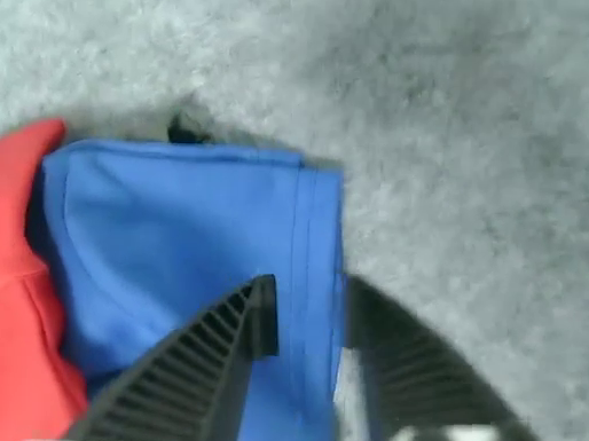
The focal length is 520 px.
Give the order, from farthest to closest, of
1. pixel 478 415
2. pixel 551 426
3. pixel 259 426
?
pixel 551 426 > pixel 259 426 > pixel 478 415

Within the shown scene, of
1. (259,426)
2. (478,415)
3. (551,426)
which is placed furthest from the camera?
(551,426)

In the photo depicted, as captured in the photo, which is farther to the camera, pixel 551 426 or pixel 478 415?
pixel 551 426

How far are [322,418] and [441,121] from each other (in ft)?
0.392

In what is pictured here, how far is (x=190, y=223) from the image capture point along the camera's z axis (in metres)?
0.197

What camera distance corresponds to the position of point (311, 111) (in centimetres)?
20.8

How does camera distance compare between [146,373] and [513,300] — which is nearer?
[146,373]

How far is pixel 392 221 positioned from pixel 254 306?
0.326 ft

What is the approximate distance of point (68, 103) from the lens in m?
0.234

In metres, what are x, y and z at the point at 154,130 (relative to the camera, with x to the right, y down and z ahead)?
(-0.061, -0.039, 0.225)

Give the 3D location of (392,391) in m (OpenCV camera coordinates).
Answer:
(0.017, 0.029, 0.090)

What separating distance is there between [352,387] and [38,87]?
0.630ft

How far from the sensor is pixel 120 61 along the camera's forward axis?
226 mm

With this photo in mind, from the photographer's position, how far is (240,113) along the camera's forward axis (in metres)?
0.216

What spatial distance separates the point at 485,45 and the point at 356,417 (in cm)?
15.7

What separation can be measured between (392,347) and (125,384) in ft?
0.164

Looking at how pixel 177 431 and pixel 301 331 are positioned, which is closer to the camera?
pixel 177 431

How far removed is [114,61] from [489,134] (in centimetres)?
16.1

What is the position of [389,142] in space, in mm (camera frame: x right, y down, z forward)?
(37, -31, 202)

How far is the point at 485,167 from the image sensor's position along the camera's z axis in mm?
195

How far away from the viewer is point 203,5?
0.702ft

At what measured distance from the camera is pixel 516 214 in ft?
0.635

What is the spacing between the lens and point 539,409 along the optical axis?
0.658 ft
